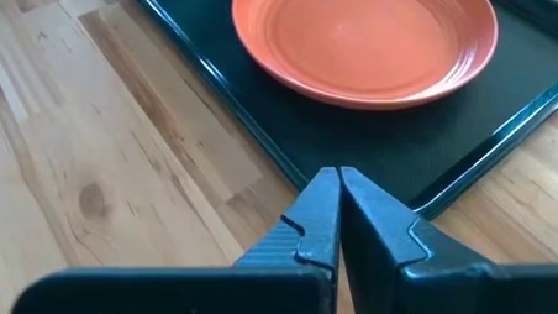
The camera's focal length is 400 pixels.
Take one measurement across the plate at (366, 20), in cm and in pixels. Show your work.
True size ≈ 24.2 cm
Edge pixels: (235, 24), (496, 24)
Size in the image = 496 - 235 = 261 px
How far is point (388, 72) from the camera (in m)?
0.371
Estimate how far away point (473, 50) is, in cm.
36.5
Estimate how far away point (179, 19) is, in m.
0.420
